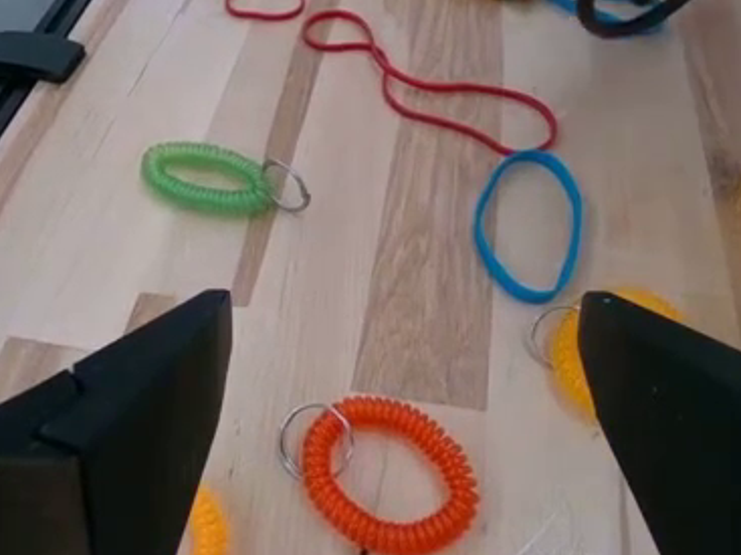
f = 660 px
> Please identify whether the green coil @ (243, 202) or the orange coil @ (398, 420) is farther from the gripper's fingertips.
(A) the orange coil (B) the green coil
(B)
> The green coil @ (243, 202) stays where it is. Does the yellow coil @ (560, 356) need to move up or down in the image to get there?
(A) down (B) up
(B)
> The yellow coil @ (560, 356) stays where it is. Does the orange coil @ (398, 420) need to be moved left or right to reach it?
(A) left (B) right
(B)
